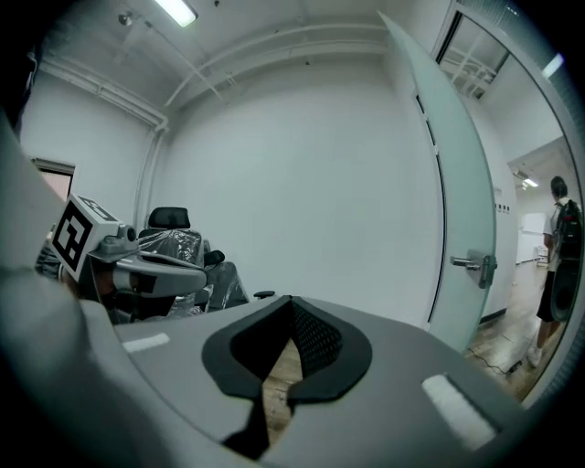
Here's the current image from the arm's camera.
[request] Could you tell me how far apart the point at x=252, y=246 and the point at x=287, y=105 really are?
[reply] 1.55 meters
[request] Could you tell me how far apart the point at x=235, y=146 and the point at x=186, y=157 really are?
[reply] 0.88 meters
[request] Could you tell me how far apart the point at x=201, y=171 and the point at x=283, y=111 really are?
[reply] 1.19 meters
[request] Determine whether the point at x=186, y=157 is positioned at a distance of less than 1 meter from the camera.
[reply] no
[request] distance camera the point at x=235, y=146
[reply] 1.32 meters
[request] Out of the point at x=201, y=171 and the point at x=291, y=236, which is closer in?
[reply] the point at x=291, y=236
